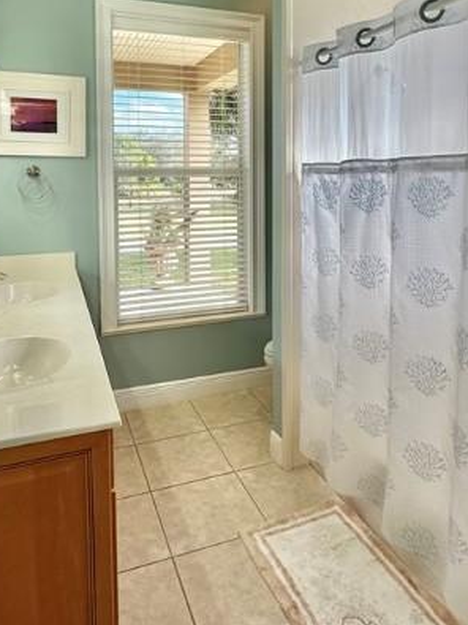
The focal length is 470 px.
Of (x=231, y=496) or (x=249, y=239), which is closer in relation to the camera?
(x=231, y=496)

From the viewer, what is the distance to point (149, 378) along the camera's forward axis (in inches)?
113

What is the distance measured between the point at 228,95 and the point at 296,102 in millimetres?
859

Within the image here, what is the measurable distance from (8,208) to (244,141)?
4.47 feet

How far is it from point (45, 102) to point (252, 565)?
2204mm

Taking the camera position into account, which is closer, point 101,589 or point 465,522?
point 101,589

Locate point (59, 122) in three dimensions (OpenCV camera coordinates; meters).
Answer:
(-0.92, -1.00, 2.26)

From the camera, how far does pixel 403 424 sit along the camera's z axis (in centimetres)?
168

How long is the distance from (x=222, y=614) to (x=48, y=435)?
103cm

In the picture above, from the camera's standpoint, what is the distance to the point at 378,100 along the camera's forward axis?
1.54 metres

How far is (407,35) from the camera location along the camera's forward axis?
133cm

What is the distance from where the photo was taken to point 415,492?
1.72 metres

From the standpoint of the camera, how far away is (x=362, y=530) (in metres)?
2.06

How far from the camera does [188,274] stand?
280cm

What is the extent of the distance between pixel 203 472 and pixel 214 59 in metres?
2.17

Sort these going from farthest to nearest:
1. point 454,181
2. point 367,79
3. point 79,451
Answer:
point 367,79 → point 454,181 → point 79,451

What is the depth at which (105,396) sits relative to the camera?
1179mm

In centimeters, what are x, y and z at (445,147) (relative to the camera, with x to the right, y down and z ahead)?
(63, -50, 132)

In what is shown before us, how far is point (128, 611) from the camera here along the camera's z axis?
1741 mm

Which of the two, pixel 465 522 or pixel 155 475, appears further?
pixel 155 475

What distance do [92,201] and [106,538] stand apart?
1768 millimetres

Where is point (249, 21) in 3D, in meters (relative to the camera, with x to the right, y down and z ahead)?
(0.09, -1.71, 2.41)

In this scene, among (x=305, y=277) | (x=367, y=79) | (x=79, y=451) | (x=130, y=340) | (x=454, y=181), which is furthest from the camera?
(x=130, y=340)
